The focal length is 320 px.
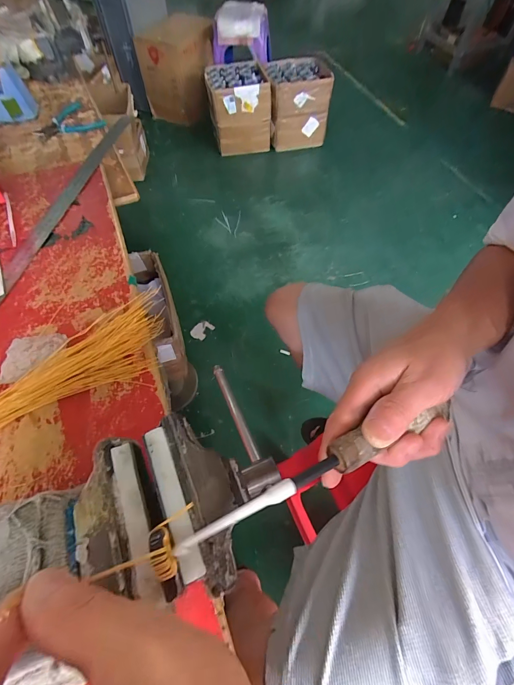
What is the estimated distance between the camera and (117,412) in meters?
0.331

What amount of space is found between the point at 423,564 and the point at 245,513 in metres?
0.268

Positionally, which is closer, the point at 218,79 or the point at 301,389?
the point at 301,389

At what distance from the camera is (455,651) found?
286 mm

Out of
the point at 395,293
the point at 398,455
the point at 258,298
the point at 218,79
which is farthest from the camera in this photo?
the point at 218,79

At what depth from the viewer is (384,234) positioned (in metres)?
1.738

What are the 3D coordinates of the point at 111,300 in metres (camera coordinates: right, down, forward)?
(-0.186, -0.054, 0.408)

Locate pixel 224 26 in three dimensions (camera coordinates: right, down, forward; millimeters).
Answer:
(-164, -1586, 1601)

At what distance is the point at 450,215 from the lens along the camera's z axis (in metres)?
1.964

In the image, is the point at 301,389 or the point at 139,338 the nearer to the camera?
the point at 139,338

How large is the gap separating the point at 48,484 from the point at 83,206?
1.359ft

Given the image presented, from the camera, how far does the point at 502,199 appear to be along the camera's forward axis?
6.757 ft

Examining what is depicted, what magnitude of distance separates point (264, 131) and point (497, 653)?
7.383 ft

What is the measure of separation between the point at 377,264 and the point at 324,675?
1.545 meters

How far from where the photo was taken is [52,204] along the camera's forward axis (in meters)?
0.510

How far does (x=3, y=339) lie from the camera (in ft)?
1.245

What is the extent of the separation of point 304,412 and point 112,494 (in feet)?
3.211

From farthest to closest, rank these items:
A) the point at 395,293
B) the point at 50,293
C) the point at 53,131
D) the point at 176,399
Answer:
the point at 176,399 > the point at 53,131 > the point at 395,293 > the point at 50,293

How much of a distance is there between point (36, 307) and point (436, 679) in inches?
22.42

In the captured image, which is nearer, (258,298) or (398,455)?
(398,455)

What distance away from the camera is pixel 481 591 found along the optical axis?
0.304 metres

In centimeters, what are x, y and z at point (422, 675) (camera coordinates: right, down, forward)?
(14.9, 30.1, 28.8)

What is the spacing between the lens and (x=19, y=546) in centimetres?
17.6
